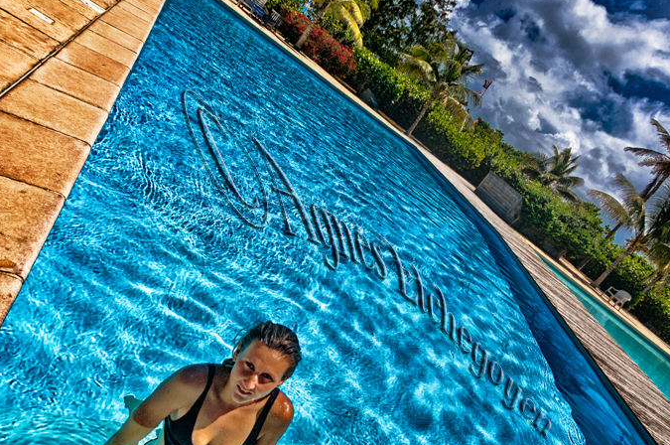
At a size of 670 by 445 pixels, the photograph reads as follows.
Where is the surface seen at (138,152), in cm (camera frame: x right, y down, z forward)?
(-246, -88, 640)

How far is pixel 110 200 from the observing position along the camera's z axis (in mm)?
5387

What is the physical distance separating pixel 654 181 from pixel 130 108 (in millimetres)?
22054

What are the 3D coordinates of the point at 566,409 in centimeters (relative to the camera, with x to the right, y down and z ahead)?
(383, 307, 624)

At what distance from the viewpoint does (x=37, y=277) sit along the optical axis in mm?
4179

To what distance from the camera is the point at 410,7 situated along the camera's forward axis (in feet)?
123

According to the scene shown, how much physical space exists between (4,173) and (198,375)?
5.45 ft

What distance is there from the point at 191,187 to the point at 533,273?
864cm

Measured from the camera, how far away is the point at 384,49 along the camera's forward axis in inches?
1258

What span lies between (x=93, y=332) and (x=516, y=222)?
18449 millimetres

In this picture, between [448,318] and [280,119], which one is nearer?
[448,318]

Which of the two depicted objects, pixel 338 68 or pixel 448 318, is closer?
pixel 448 318

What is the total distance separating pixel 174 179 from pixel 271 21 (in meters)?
17.2

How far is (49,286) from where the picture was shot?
4.21 metres

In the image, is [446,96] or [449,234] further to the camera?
[446,96]

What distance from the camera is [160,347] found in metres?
4.35

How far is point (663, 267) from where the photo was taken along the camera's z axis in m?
16.6

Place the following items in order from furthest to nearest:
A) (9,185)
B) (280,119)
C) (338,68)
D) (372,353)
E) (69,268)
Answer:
(338,68) > (280,119) > (372,353) > (69,268) > (9,185)

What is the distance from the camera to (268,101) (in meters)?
11.2

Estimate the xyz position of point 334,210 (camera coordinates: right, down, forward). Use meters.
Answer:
(0.11, -0.19, 8.06)

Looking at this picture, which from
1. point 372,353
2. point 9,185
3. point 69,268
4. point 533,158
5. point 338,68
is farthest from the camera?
point 533,158

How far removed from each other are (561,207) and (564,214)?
0.62 metres

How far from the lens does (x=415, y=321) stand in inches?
257
